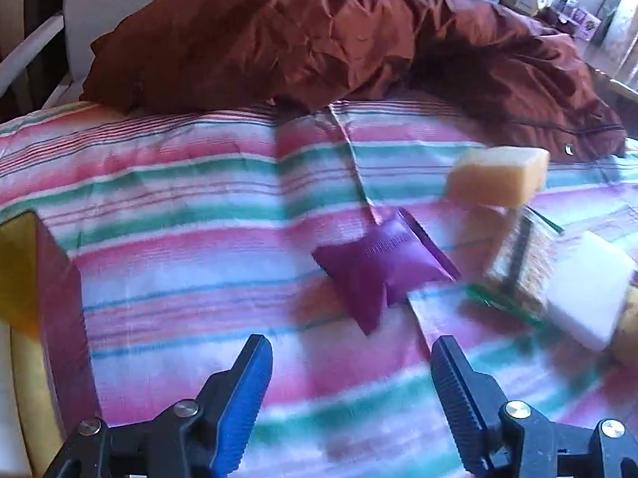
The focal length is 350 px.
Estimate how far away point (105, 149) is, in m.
0.221
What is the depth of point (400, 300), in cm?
19.6
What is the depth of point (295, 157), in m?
0.254
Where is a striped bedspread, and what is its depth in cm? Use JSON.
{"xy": [191, 225], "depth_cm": 19.9}
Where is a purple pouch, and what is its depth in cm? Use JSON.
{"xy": [372, 271], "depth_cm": 17.6}
